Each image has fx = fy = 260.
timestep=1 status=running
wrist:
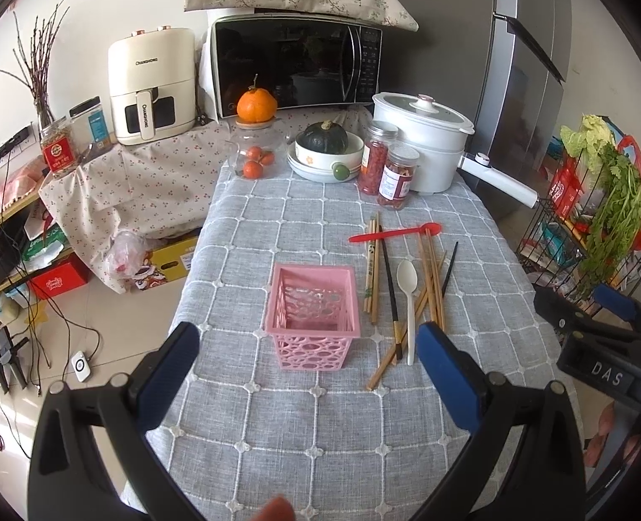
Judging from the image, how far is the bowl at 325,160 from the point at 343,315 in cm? 32.8
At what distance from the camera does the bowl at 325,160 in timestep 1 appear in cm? 47.3
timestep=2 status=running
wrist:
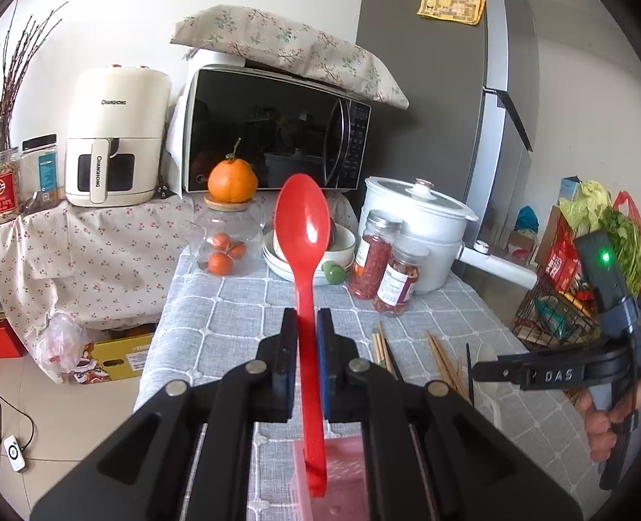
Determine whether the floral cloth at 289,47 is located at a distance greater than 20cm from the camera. yes
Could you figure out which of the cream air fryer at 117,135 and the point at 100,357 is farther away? point at 100,357
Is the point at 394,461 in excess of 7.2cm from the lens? no
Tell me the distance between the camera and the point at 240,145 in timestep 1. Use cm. 46.7
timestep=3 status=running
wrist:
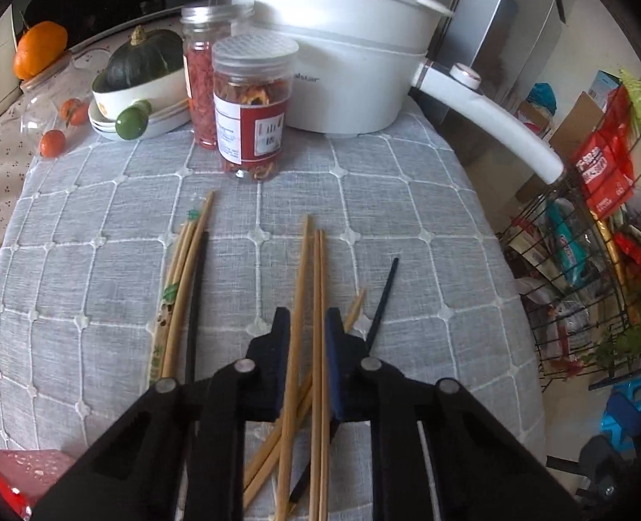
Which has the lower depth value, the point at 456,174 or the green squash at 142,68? green squash at 142,68
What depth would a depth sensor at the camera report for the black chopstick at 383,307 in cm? 18.1
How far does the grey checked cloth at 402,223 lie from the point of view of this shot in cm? 22.0
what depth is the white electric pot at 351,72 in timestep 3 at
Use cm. 17.5
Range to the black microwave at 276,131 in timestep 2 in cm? 47.8
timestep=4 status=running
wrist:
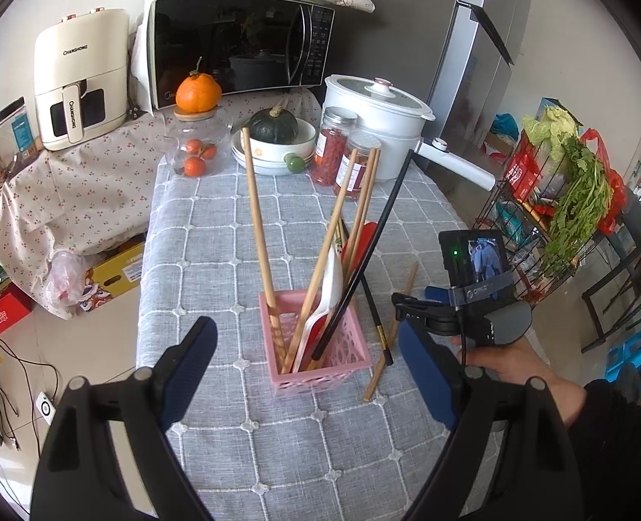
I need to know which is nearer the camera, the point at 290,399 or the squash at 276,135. point at 290,399
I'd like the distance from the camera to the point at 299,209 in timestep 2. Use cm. 17.4
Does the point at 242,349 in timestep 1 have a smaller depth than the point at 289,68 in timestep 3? no
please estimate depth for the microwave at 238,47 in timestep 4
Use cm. 38.0
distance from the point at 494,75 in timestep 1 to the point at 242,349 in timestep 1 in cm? 80.9
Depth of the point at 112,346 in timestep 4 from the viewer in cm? 46.1
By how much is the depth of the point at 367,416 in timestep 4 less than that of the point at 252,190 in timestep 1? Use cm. 25.8
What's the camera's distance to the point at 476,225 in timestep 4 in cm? 59.8
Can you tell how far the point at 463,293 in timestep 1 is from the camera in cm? 35.8
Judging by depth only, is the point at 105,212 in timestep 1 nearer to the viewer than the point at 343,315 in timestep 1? no
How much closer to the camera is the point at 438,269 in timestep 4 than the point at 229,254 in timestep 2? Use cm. 6.3
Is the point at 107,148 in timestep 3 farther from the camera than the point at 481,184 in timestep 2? no
